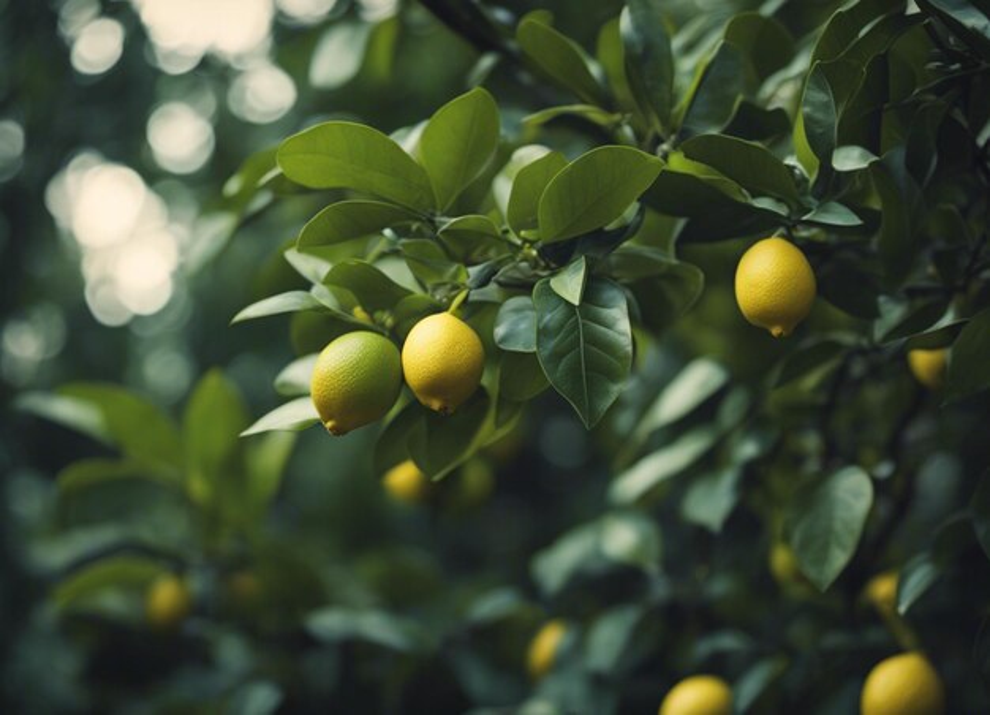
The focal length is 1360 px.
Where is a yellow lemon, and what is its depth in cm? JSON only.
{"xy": [356, 380], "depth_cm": 74.1}
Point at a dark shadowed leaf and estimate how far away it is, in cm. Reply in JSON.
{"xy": [584, 345], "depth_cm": 73.8}
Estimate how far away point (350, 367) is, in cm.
74.3
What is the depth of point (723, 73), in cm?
85.2
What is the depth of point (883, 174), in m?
0.772
